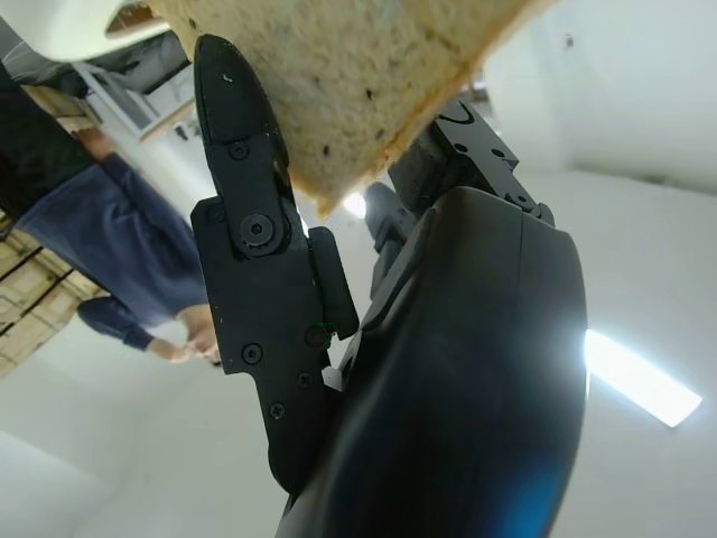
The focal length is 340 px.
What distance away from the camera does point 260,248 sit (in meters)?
0.076

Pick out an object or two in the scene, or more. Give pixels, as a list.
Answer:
- bread (337, 80)
- blue sleeve (139, 193)

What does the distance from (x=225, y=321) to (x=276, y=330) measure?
0.011 meters

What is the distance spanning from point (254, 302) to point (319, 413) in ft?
0.091

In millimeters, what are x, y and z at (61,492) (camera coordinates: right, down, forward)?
(-2360, 1865, 2675)

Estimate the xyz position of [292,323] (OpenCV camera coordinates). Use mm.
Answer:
(-12, 13, 75)

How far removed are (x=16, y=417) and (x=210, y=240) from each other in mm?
3622

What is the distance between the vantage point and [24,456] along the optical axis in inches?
97.50

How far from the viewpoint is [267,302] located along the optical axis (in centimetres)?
7.5

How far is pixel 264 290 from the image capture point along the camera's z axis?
0.248 feet

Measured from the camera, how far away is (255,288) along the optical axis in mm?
76

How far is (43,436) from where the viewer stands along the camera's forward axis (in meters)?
2.575

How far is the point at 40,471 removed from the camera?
2.560m

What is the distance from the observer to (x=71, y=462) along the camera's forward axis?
2.701 m
